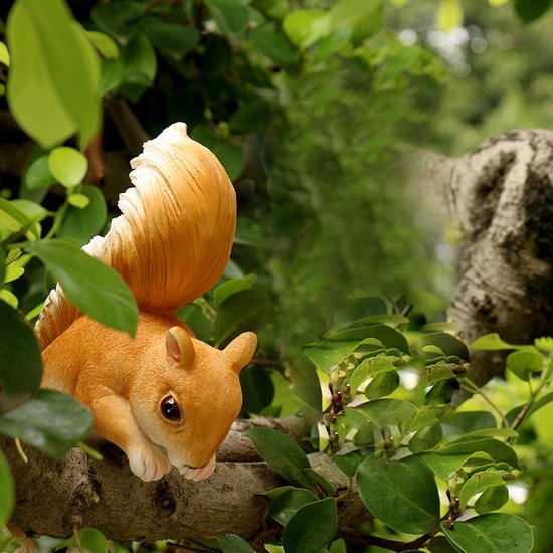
breadth of the squirrel figurine at (165, 352) = 10.6 centimetres
physical length of the green leaf at (88, 284) = 4.9 centimetres
the green leaf at (88, 284) / the squirrel figurine at (165, 352) distance = 13.0 centimetres
